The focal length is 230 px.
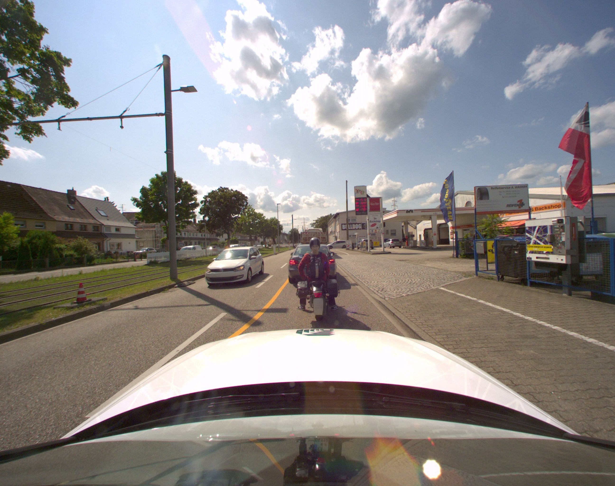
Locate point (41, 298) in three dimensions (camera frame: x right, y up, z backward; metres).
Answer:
(-9.06, -1.90, -7.72)

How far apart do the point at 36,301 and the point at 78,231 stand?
116 feet

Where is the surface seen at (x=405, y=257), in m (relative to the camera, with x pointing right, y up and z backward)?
(7.27, -1.22, -17.87)

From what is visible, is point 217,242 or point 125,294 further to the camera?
point 217,242

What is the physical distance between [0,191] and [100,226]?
10.3m

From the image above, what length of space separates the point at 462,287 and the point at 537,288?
1.75 metres

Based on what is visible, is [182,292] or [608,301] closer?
[608,301]

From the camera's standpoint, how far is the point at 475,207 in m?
8.16

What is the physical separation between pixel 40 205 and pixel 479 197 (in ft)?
154

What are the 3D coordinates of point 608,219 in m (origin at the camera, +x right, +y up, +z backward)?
(26.23, 1.93, -20.33)

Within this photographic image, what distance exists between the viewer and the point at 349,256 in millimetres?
21745

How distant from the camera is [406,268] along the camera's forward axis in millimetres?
11018

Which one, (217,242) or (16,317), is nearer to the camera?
(16,317)

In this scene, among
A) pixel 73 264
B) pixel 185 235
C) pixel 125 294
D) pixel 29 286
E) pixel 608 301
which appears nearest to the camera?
pixel 608 301

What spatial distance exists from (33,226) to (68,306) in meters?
34.9

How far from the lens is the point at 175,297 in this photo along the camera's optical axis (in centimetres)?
719

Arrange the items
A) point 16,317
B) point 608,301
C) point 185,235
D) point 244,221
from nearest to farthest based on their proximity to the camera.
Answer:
point 608,301 < point 16,317 < point 244,221 < point 185,235

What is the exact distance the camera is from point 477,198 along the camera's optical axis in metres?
8.21

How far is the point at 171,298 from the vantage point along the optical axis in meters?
6.96

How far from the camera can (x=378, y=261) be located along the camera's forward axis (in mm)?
15444

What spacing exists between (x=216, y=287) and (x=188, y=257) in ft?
71.5

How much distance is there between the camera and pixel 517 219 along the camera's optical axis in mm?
25253

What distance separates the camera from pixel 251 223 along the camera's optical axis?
56159mm
